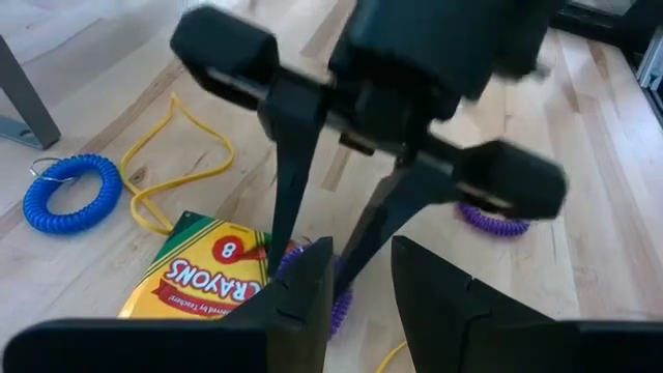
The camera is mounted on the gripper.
Prompt: Should someone behind the camera, looking the same way, grab the purple coil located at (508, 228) with their right or left hand if they want to reach across their body?
Response: Left

Prompt: To tap the purple coil on the edge farthest from the gripper, which edge should the gripper aim for, left or right as seen by the camera?
Response: Right

Prompt: Cutting the print down the middle and keeping only the left piece, would you still have most of the grey stand located at (35, 133)?
Response: Yes

